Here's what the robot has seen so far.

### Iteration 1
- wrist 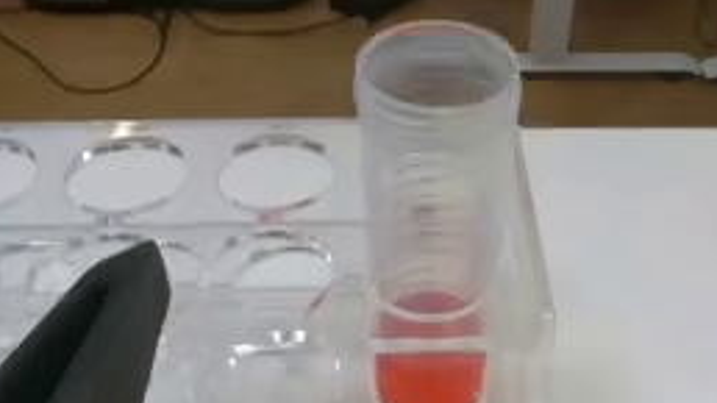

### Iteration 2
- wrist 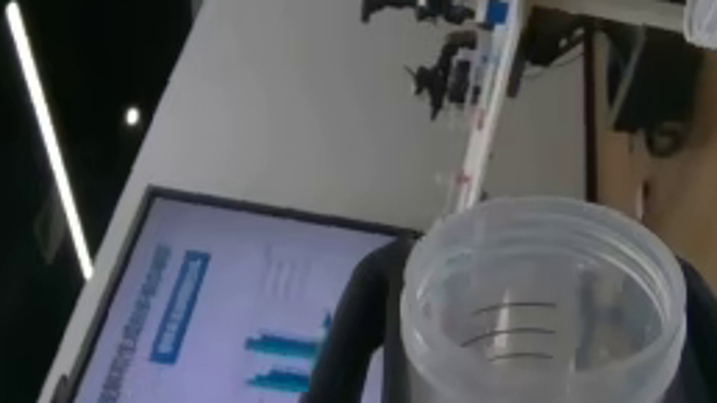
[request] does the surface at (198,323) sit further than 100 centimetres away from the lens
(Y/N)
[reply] Y
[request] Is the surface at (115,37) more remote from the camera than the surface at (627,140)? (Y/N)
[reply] Y
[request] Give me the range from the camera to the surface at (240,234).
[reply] roughly 356.4 centimetres
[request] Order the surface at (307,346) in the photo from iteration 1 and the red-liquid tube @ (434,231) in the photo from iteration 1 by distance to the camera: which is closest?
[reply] the red-liquid tube @ (434,231) in the photo from iteration 1
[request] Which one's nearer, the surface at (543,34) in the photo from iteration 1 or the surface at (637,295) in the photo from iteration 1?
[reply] the surface at (637,295) in the photo from iteration 1
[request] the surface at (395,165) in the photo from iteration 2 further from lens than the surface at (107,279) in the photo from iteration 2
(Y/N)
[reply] Y
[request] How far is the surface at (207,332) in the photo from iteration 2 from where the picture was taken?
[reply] roughly 327.4 centimetres
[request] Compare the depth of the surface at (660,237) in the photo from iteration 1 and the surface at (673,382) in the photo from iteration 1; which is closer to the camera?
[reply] the surface at (673,382) in the photo from iteration 1
